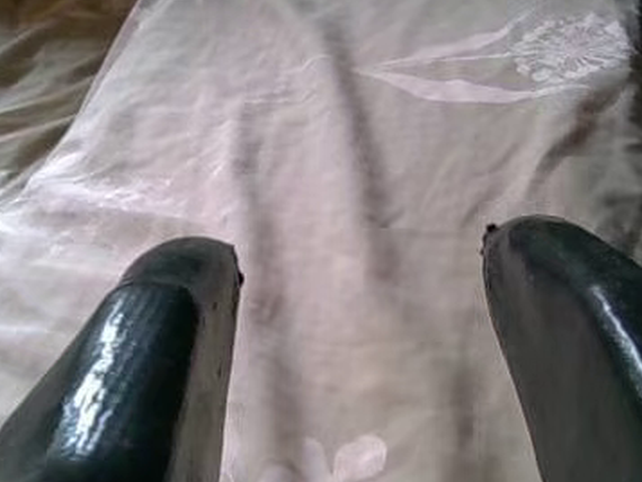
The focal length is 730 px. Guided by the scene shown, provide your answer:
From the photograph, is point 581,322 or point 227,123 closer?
point 581,322

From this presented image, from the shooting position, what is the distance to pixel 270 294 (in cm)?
30.7

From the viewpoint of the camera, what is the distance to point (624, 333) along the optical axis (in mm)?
65

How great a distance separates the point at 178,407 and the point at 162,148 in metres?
0.350

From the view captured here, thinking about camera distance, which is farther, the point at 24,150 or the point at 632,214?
the point at 24,150

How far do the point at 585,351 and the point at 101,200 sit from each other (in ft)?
1.127

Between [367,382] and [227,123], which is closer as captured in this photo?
[367,382]

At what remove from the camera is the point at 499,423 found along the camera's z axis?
239 mm

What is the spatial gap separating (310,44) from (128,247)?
17.2 centimetres

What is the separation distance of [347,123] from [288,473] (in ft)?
0.643

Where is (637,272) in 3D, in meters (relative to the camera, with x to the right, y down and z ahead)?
(0.034, 0.003, 0.075)

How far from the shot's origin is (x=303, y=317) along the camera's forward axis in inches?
11.55

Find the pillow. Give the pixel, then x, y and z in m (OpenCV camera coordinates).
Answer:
[365, 98], at (0.024, -0.077, 0.390)

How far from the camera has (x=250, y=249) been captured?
0.330m

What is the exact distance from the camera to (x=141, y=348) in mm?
66

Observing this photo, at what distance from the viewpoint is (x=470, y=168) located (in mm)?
336

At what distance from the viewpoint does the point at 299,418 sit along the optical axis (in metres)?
0.260

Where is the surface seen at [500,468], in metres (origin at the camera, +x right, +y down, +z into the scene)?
(0.058, 0.074, 0.228)
